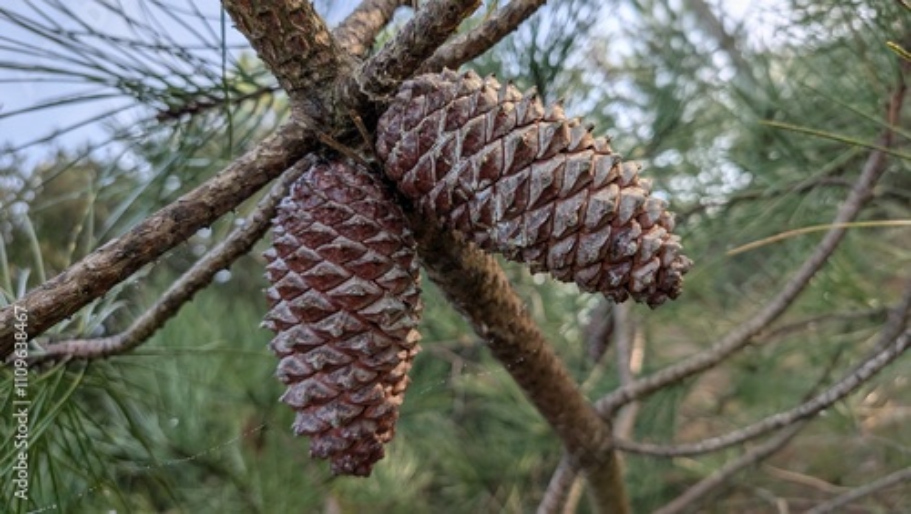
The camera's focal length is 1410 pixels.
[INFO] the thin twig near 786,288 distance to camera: 65.6 cm.
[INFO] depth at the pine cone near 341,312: 45.2 cm.
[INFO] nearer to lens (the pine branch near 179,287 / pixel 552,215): Pixel 552,215.
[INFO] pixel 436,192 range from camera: 44.1 cm.
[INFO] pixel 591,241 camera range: 42.9 cm.
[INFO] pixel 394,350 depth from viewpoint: 45.7 cm.
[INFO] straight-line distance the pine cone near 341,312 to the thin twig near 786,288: 27.9 cm.
